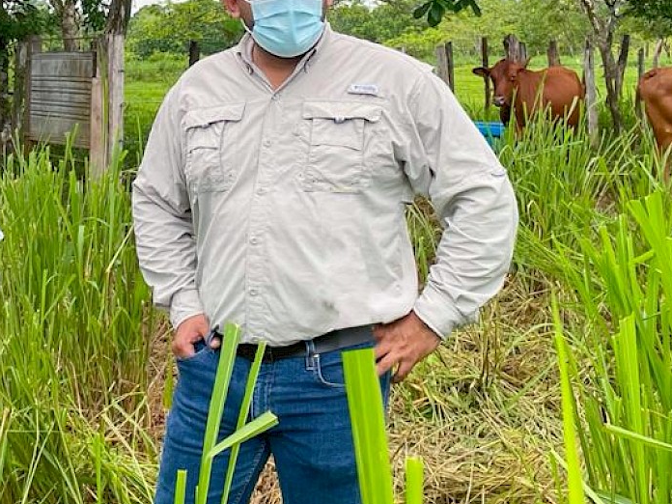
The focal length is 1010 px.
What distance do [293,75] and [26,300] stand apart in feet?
4.02

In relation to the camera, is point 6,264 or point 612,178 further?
point 612,178

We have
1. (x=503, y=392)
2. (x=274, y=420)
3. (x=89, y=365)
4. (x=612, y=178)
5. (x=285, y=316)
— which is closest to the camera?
(x=274, y=420)

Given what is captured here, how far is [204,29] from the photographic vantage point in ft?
73.7

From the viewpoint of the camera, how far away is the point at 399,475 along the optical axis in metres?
2.84

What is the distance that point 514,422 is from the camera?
3549 millimetres

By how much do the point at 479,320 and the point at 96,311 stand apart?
5.32ft

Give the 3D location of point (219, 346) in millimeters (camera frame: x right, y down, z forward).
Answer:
(-225, 182, 1962)

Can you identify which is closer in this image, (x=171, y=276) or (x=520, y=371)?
(x=171, y=276)

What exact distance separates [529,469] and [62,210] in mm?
1608

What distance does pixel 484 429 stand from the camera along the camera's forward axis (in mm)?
3519

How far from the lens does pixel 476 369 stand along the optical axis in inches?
151

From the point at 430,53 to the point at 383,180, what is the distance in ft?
97.1

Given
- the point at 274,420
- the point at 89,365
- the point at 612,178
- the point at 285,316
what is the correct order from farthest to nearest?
1. the point at 612,178
2. the point at 89,365
3. the point at 285,316
4. the point at 274,420

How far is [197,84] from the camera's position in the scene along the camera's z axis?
1.98 m

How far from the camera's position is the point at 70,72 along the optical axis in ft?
24.6

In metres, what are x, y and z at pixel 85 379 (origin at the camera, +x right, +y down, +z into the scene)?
(-0.74, 0.38, 2.97)

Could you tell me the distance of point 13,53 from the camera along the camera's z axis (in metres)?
9.68

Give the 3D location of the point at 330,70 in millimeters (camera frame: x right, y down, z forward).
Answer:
(-10, -352, 1954)

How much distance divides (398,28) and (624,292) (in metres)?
35.0

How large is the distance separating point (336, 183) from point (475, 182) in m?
0.26

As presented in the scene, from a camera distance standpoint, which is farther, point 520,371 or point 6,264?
point 520,371

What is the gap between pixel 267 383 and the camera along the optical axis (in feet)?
6.23
